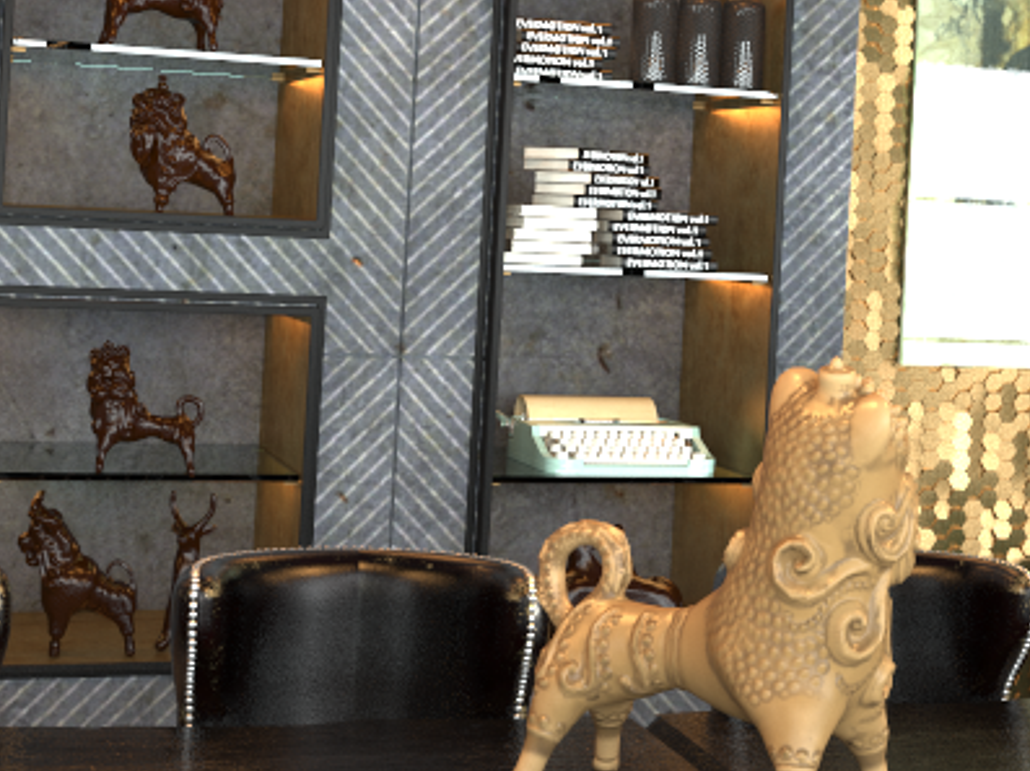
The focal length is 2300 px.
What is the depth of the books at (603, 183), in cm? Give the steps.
Endpoints: (533, 180), (654, 179)
True size ≈ 29.5 cm
Size in the image = √((654 - 533)² + (180 - 179)²) = 121 px
Depth = focal length · true size / size in the image = 2300 · 29.5 / 121 = 560.7 cm
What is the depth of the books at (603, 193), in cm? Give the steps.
Endpoints: (532, 191), (658, 196)
True size ≈ 30.7 cm
Size in the image = √((658 - 532)² + (196 - 191)²) = 126 px
Depth = focal length · true size / size in the image = 2300 · 30.7 / 126 = 560.4 cm
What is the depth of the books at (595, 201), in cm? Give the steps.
Endpoints: (532, 198), (659, 206)
True size ≈ 31.3 cm
Size in the image = √((659 - 532)² + (206 - 198)²) = 127 px
Depth = focal length · true size / size in the image = 2300 · 31.3 / 127 = 566.9 cm
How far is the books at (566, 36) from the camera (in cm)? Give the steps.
Endpoints: (517, 34), (616, 37)
True size ≈ 24.2 cm
Size in the image = √((616 - 517)² + (37 - 34)²) = 99 px
Depth = focal length · true size / size in the image = 2300 · 24.2 / 99 = 562.2 cm
